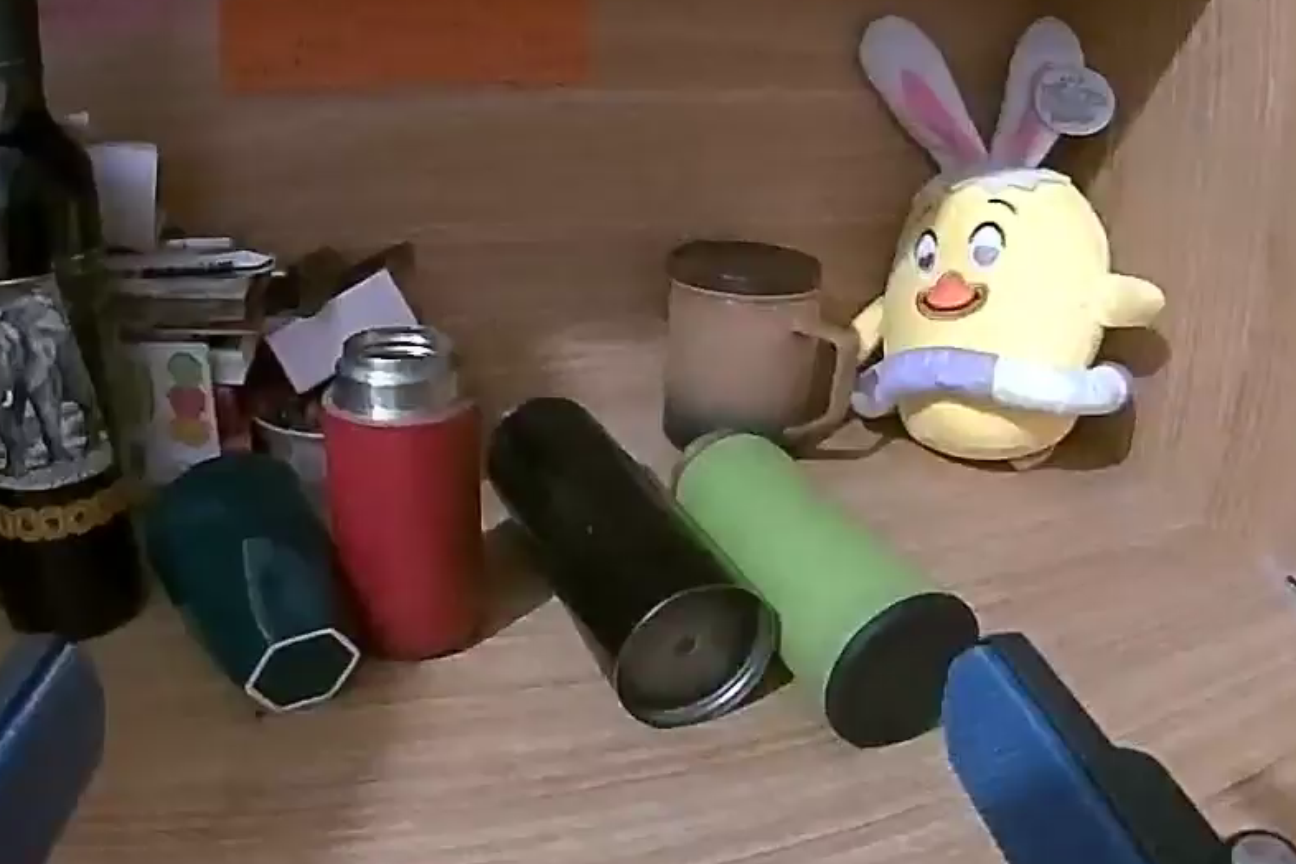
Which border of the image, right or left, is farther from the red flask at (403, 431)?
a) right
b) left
a
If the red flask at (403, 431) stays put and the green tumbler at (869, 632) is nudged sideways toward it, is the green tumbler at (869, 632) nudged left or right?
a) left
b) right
a
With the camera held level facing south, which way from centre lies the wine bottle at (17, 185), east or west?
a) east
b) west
a
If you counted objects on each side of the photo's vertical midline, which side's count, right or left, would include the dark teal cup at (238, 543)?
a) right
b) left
b
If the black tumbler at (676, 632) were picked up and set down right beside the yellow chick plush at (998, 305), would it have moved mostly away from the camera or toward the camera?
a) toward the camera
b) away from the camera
b
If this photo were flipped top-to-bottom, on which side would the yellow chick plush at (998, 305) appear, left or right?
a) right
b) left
a
